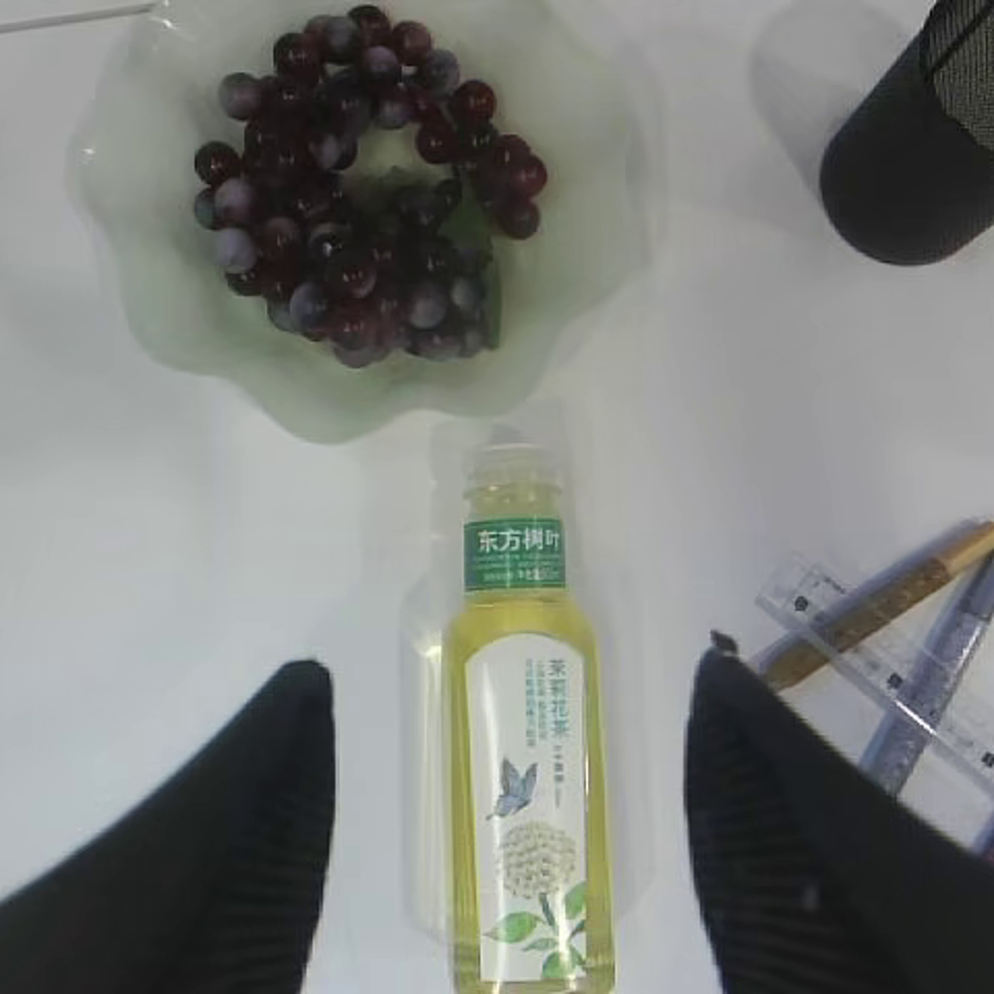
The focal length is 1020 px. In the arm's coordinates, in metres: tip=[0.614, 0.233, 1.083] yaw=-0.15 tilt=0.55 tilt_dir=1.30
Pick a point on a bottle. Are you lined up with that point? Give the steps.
Bottle: at (531, 889)
Going straight down, the gripper lands at: (448, 669)
Gap right in the image ≈ 0.030 m
Gap up in the image ≈ -0.075 m
Image right, in the arm's axes = (cos(yaw), sin(yaw)) = (cos(-0.15), sin(-0.15)) = (0.989, -0.149)
Image up, in the arm's axes = (-sin(yaw), cos(yaw)) = (0.149, 0.989)
Move = gap right × image right + gap up × image up = 0.030 × (0.989, -0.149) + (-0.075) × (0.149, 0.989) = (0.018, -0.079) m
Goal = tip + move = (0.614, 0.233) + (0.018, -0.079) = (0.632, 0.154) m
Distance to move = √(0.018² + (-0.079)²) = 0.081 m
Lined up (within 0.02 m)? 0.081 ≥ 0.02, so no
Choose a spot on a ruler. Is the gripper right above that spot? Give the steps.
Ruler: at (804, 595)
Going straight down, the gripper lands at: (448, 669)
Gap right in the image ≈ 0.152 m
Gap up in the image ≈ 0.031 m
Image right, in the arm's axes = (cos(yaw), sin(yaw)) = (cos(-0.15), sin(-0.15)) = (0.989, -0.149)
Image up, in the arm's axes = (-sin(yaw), cos(yaw)) = (0.149, 0.989)
Move = gap right × image right + gap up × image up = 0.152 × (0.989, -0.149) + 0.031 × (0.149, 0.989) = (0.155, 0.008) m
Goal = tip + move = (0.614, 0.233) + (0.155, 0.008) = (0.769, 0.241) m
Distance to move = √(0.155² + 0.008²) = 0.155 m
Lined up (within 0.02 m)? 0.155 ≥ 0.02, so no
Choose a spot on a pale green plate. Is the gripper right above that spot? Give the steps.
Pale green plate: at (154, 112)
Going straight down, the gripper lands at: (448, 669)
Gap right in the image ≈ -0.122 m
Gap up in the image ≈ 0.220 m
Image right, in the arm's axes = (cos(yaw), sin(yaw)) = (cos(-0.15), sin(-0.15)) = (0.989, -0.149)
Image up, in the arm's axes = (-sin(yaw), cos(yaw)) = (0.149, 0.989)
Move = gap right × image right + gap up × image up = -0.122 × (0.989, -0.149) + 0.220 × (0.149, 0.989) = (-0.088, 0.236) m
Goal = tip + move = (0.614, 0.233) + (-0.088, 0.236) = (0.526, 0.469) m
Distance to move = √((-0.088)² + 0.236²) = 0.252 m
Lined up (within 0.02 m)? 0.252 ≥ 0.02, so no
